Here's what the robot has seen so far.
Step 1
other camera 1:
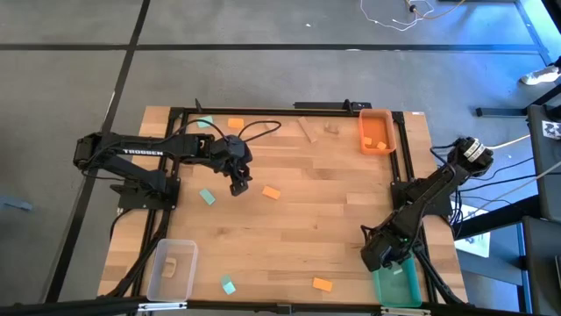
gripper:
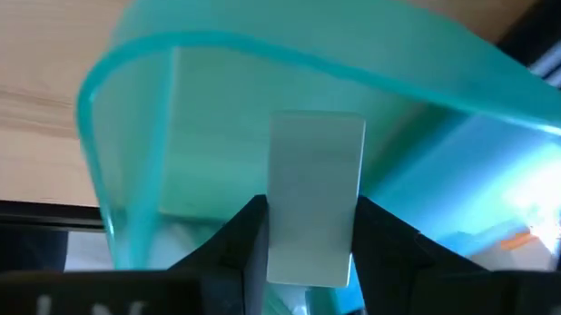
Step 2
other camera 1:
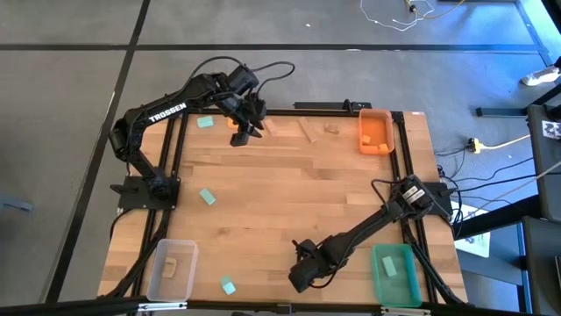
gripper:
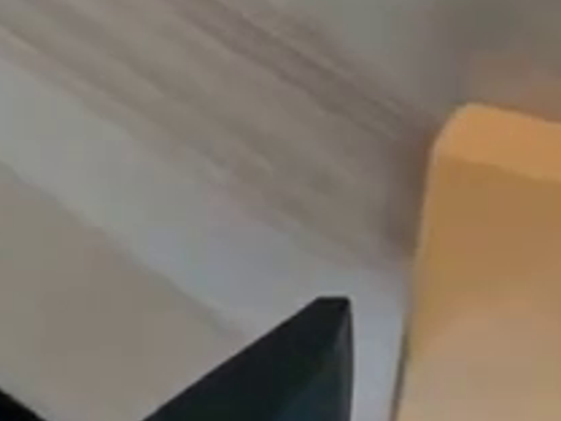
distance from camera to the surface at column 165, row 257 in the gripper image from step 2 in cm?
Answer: It's 12.2 cm away.
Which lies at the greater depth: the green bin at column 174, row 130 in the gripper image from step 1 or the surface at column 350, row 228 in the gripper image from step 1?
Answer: The green bin at column 174, row 130 in the gripper image from step 1 is more distant.
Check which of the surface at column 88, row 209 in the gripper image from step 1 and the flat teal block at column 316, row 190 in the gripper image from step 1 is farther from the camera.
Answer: The surface at column 88, row 209 in the gripper image from step 1 is further.
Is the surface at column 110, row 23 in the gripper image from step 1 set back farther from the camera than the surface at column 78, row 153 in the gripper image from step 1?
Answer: No
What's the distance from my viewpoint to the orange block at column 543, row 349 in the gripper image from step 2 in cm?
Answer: About 9.6 cm from the camera.
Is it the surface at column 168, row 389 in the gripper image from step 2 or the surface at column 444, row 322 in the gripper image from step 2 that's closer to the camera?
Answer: It looks like the surface at column 444, row 322 in the gripper image from step 2 is nearer.
